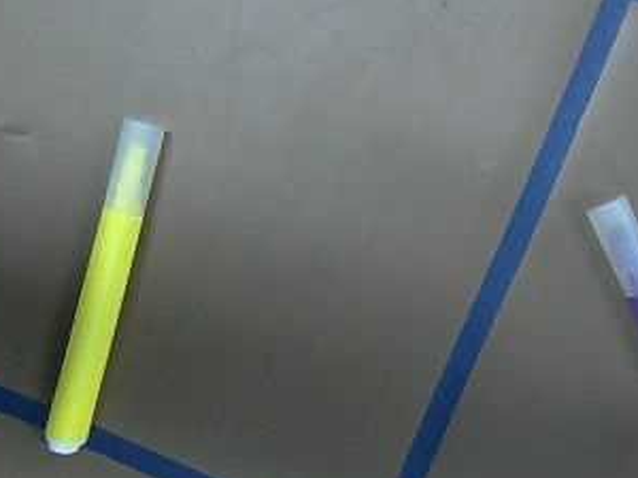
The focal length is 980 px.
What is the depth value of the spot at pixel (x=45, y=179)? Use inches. 15 in
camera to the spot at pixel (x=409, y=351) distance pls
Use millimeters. 374 mm
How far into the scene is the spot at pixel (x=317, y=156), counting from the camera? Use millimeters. 374 mm
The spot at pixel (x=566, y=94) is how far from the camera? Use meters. 0.36 m
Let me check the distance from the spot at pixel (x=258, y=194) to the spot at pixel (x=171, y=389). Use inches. 3 in
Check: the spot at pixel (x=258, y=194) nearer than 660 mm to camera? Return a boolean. True
